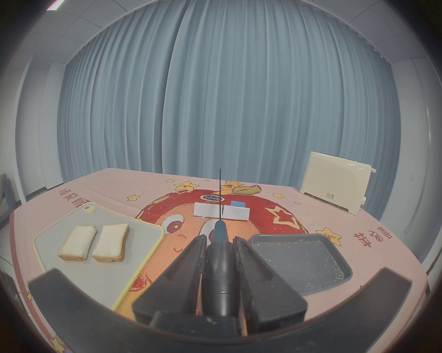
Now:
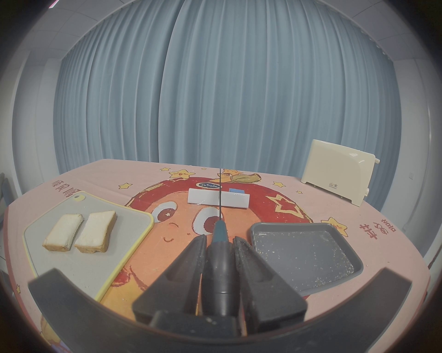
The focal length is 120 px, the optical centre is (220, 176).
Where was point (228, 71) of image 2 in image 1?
[229, 83]
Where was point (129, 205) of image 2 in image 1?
[139, 218]
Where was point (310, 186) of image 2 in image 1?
[308, 197]
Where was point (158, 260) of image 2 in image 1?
hidden
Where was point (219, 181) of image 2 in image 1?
[221, 193]
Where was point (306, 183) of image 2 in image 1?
[304, 193]
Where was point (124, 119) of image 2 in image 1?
[128, 128]
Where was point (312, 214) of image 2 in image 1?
[308, 225]
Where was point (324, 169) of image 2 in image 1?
[321, 180]
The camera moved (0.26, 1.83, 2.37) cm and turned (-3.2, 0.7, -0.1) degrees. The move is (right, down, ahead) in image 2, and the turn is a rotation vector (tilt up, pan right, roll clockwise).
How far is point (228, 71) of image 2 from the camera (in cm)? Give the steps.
In image 1: (229, 83)
Lens distortion: too large to triangulate
Depth ≈ 72.5 cm
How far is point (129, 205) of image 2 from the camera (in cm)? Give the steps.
In image 1: (139, 218)
Lens distortion: too large to triangulate
Depth ≈ 19.0 cm
